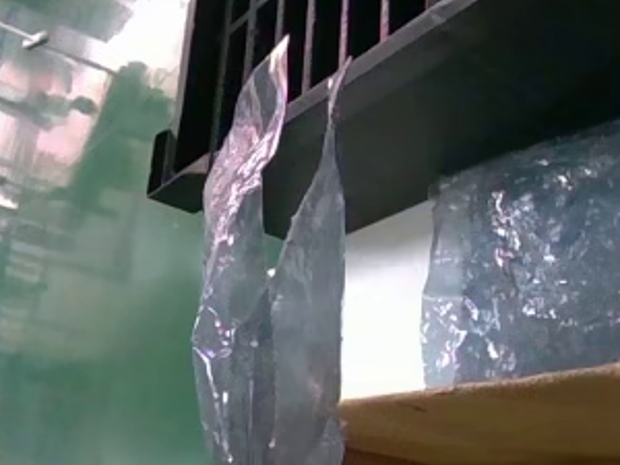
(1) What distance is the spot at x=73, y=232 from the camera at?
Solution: 384.1 cm.
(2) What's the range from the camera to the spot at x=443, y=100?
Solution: 49.5 cm.
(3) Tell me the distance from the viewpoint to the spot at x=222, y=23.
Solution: 73.3 cm.
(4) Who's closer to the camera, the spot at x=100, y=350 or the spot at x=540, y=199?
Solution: The spot at x=540, y=199.
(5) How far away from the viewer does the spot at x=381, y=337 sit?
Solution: 62.1 cm.
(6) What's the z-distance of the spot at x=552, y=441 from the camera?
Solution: 40.9 cm.
